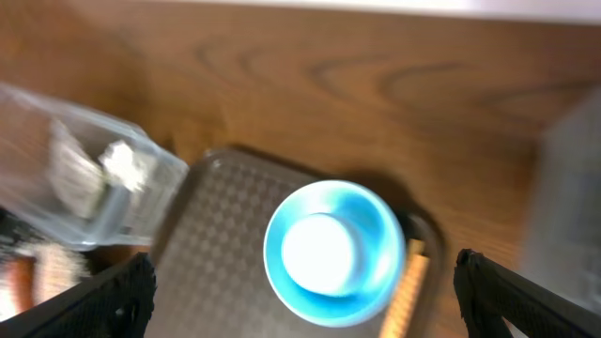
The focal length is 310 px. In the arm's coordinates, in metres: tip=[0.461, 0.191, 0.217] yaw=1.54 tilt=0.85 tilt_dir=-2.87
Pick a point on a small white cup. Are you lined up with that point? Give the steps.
Small white cup: pixel (322, 250)
Where the gripper would land if lowered straight down: (366, 285)
Offset right in the image ≈ -0.025 m
Offset up in the image ≈ 0.023 m
Image right, in the arm's axes = (cos(yaw), sin(yaw)) = (cos(1.54), sin(1.54)) = (0.031, 1.000)
Image up, in the arm's axes = (-sin(yaw), cos(yaw)) = (-1.000, 0.031)
Move = offset right * image right + offset up * image up = -0.025 * (0.031, 1.000) + 0.023 * (-1.000, 0.031) = (-0.024, -0.024) m
New position = tip + move = (0.461, 0.191) + (-0.024, -0.024) = (0.437, 0.167) m
Distance to move = sqrt((-0.024)^2 + (-0.024)^2) = 0.034 m
Lined up (within 0.02 m)? 0.034 >= 0.02, so no
